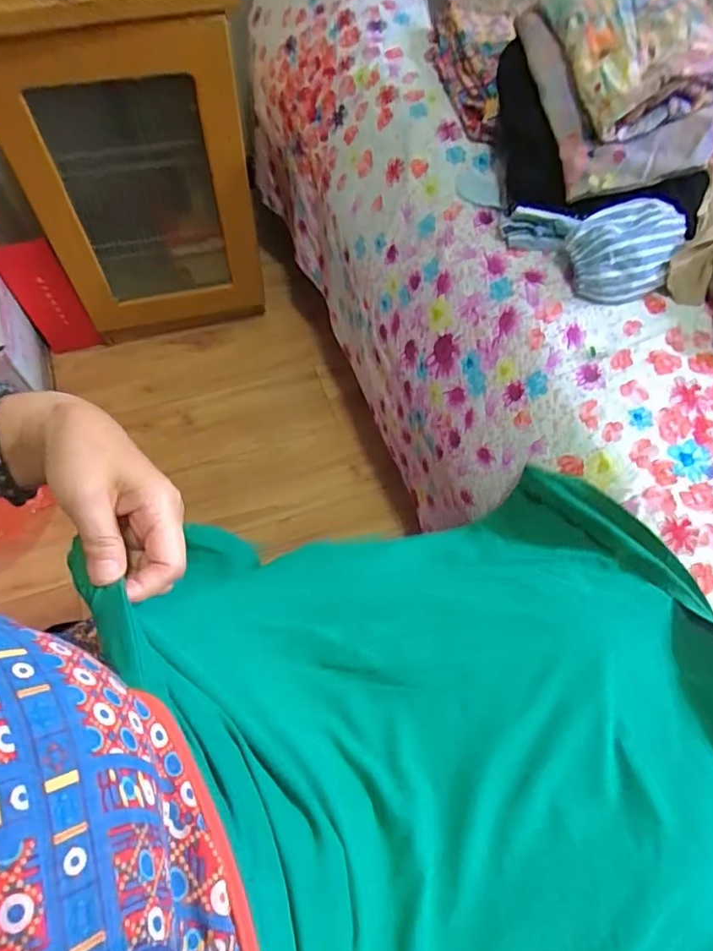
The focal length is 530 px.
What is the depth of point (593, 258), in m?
0.542
